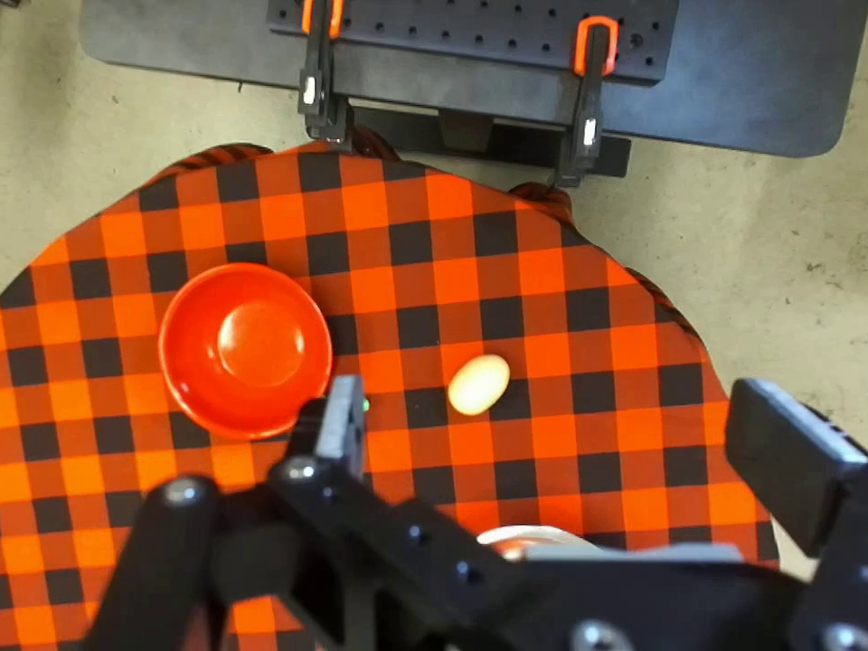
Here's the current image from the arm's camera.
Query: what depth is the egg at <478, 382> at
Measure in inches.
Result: Close to 24.2in.
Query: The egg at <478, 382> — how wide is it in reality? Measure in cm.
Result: Best guess: 4.5cm.
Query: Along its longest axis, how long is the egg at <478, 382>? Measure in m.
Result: That's around 0.066m.
